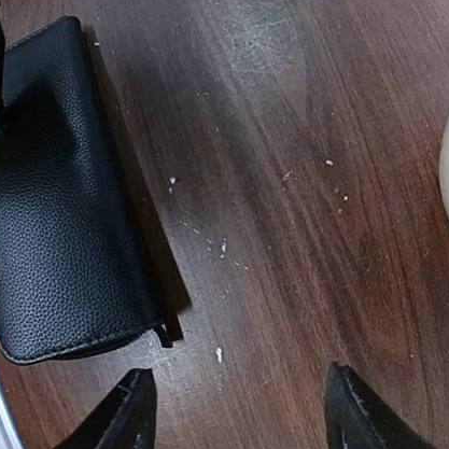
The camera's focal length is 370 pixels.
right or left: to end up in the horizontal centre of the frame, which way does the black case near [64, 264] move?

Right.

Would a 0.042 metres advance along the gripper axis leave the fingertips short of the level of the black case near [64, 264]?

Yep.

